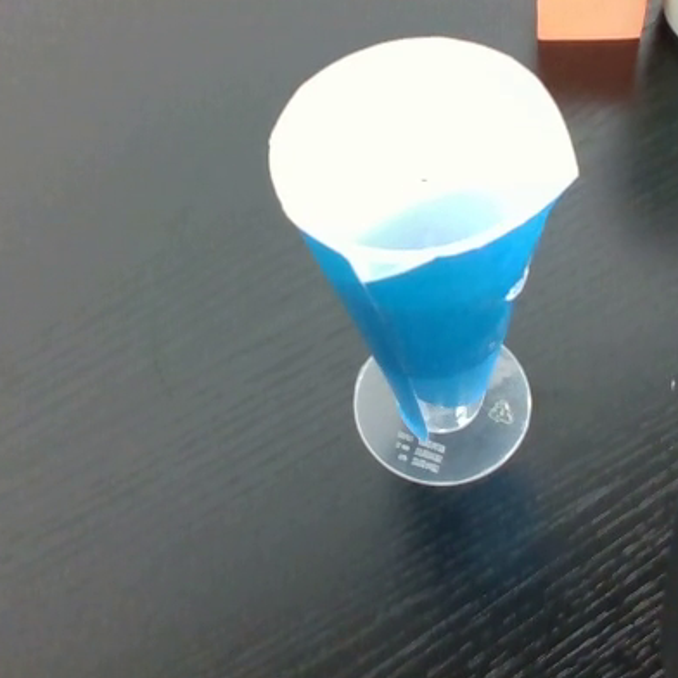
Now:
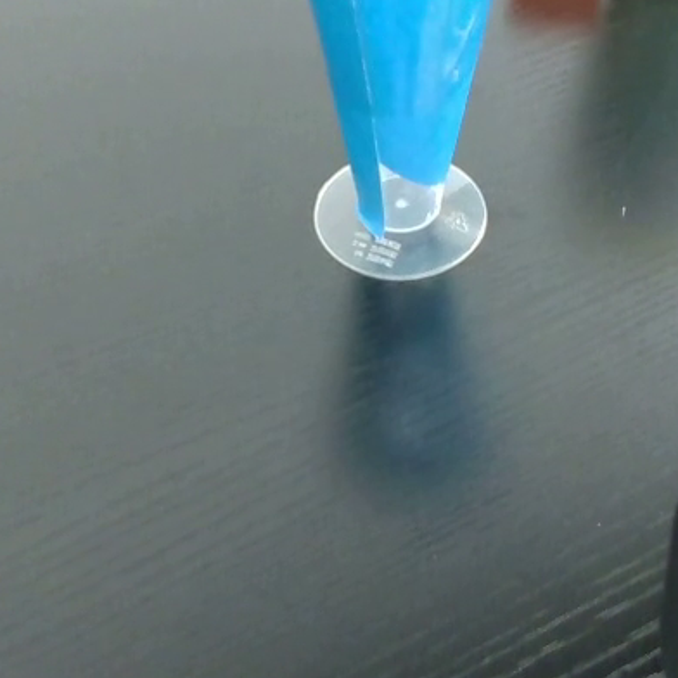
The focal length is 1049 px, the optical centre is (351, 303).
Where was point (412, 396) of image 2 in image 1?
[469, 638]
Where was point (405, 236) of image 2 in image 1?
[449, 436]
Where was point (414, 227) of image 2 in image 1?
[458, 426]
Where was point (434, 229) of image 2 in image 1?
[479, 424]
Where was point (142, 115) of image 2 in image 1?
[170, 286]
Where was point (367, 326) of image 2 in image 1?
[418, 549]
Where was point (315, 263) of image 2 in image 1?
[360, 471]
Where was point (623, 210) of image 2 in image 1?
[672, 383]
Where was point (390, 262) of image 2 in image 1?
[435, 466]
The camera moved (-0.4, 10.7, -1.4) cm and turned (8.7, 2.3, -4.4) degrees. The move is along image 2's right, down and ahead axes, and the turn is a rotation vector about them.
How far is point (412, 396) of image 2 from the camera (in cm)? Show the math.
In image 1: (469, 638)
Lens distortion: small
With the camera's turn undone = (469, 638) rotated by (-8.7, -2.3, 4.4) degrees = (399, 830)
Disparity in y = 830 - 396 = 434 px
Pixels from centre = 830 - 303 = 527 px
Depth = (focal length * move down - pixels from centre * move ahead) / disparity = (1049 * 10.7 - 527 * (-1.4)) / 434 = (11224.3 - (-737.8)) / 434 = 11962.1 / 434 = 27.6 cm
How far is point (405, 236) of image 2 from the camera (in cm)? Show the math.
In image 1: (449, 436)
Lens distortion: small
With the camera's turn undone = (449, 436) rotated by (-8.7, -2.3, 4.4) degrees = (392, 607)
Disparity in y = 607 - 236 = 371 px
Pixels from centre = 607 - 303 = 304 px
Depth = (focal length * move down - pixels from centre * move ahead) / disparity = (1049 * 10.7 - 304 * (-1.4)) / 371 = (11224.3 - (-425.6)) / 371 = 11649.9 / 371 = 31.4 cm
